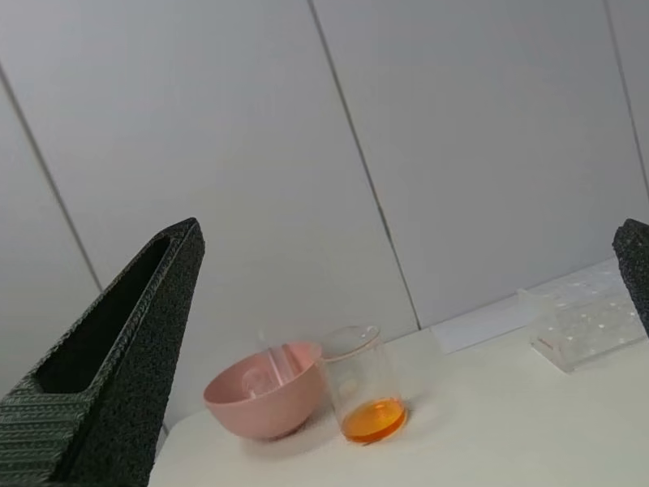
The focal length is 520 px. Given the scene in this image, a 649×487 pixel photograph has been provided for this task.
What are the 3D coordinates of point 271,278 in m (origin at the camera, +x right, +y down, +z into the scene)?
(-0.074, 0.051, 0.757)

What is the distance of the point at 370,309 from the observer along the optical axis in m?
0.777

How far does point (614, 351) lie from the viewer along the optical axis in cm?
50.4

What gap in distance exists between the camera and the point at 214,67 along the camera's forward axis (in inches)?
27.43

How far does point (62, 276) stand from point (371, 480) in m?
0.510

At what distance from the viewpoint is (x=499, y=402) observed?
49.6cm

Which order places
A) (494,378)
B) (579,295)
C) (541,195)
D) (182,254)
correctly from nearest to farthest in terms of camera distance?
(182,254) < (494,378) < (579,295) < (541,195)

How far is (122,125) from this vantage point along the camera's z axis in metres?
0.706

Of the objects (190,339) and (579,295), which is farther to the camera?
(190,339)

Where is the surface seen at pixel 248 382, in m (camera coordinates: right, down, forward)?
(-0.096, 0.179, 0.681)

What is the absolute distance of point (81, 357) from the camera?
0.086 m

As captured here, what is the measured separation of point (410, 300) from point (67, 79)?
0.548 meters

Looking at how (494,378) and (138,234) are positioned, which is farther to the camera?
(138,234)

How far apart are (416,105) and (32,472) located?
708 millimetres

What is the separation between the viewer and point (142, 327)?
0.295 feet

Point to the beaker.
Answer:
[365,384]

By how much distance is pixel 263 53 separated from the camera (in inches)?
27.40

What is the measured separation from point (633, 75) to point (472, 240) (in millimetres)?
332
